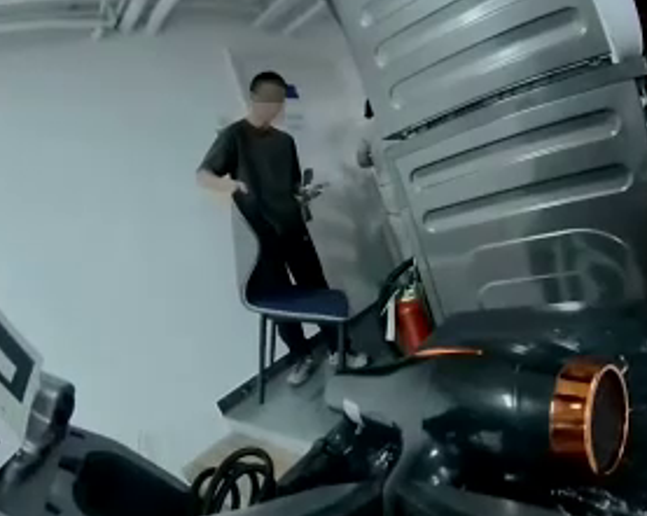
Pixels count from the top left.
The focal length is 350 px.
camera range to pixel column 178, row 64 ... 2.03 m
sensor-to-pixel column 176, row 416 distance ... 1.69 m
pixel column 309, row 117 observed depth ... 2.65 m
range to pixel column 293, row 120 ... 2.54 m
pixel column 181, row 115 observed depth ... 2.00 m
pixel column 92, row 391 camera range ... 1.47 m
